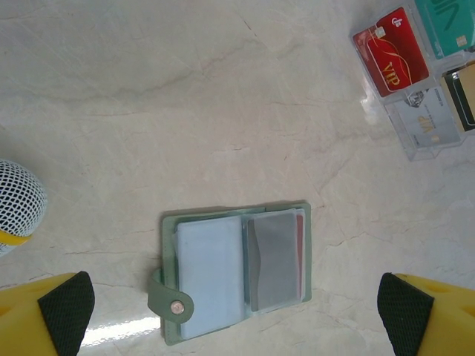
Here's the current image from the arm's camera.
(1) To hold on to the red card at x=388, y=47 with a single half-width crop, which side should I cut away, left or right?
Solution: left
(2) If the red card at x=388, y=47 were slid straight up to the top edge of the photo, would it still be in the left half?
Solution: no
